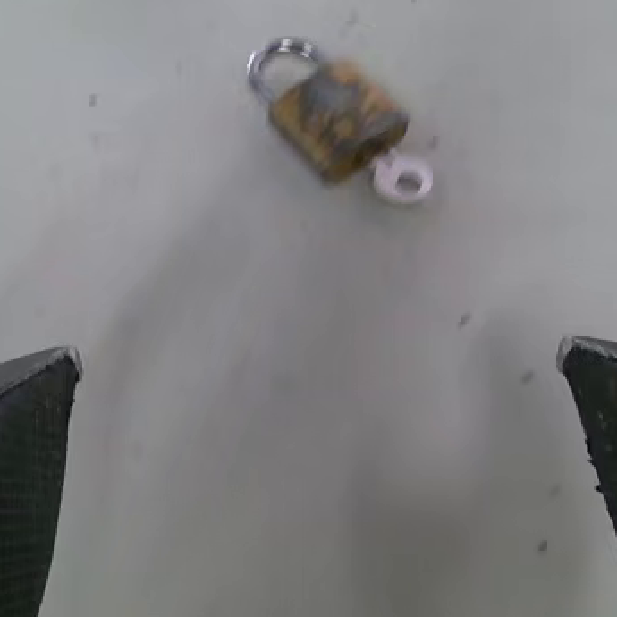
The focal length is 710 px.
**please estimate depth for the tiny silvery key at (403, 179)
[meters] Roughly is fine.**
Roughly 0.15 meters from the viewpoint.

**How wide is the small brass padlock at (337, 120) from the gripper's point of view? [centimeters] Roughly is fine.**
About 2 centimeters across.

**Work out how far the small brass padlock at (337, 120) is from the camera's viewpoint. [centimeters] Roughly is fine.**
Its depth is about 15 centimeters.

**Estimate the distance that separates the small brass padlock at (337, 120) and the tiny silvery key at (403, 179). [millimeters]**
~19 millimeters

